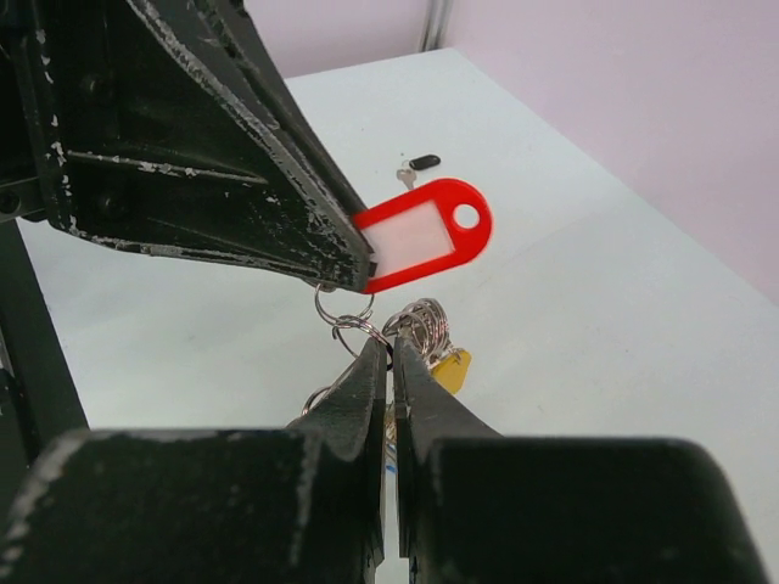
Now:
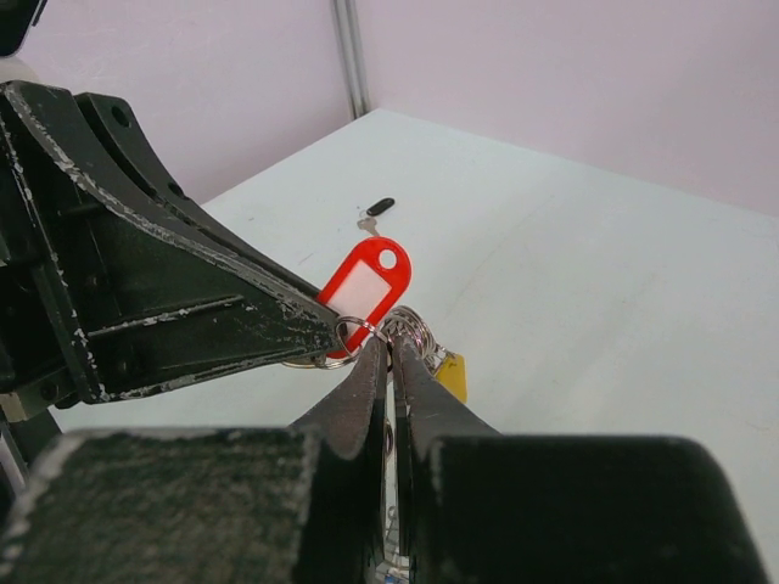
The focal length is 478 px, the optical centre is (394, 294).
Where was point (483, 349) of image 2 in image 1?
[485, 353]
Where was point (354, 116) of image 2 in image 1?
[424, 46]
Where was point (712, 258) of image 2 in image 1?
[722, 337]
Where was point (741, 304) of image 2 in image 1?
[733, 393]
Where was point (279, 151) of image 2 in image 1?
[335, 56]
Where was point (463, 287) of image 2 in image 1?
[483, 281]
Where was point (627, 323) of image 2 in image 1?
[625, 374]
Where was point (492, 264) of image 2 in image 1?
[518, 267]
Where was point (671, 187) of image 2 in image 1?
[709, 250]
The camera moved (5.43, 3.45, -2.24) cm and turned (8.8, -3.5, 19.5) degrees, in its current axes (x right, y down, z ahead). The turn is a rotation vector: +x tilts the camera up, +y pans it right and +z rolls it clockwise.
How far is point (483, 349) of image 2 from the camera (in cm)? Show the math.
Match in image 1: (485, 353)
Lens distortion: small
Corrected for the turn = (485, 353) rotated by (-8.8, 3.5, -19.5) degrees = (546, 389)
Shift in x = 546 - 483 = 63 px
Pixels from centre = 546 - 394 = 152 px
Depth = (focal length * move right - pixels from centre * move ahead) / shift = (478 * 5.43 - 152 * (-2.24)) / 63 = (2595.54 - (-340.48)) / 63 = 2936.02 / 63 = 46.6 cm
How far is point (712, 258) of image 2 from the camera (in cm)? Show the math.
Match in image 1: (722, 337)
Lens distortion: small
Corrected for the turn = (722, 337) rotated by (-8.8, 3.5, -19.5) degrees = (777, 290)
Shift in x = 777 - 712 = 65 px
Pixels from centre = 777 - 394 = 383 px
Depth = (focal length * move right - pixels from centre * move ahead) / shift = (478 * 5.43 - 383 * (-2.24)) / 65 = (2595.54 - (-857.92)) / 65 = 3453.46 / 65 = 53.1 cm
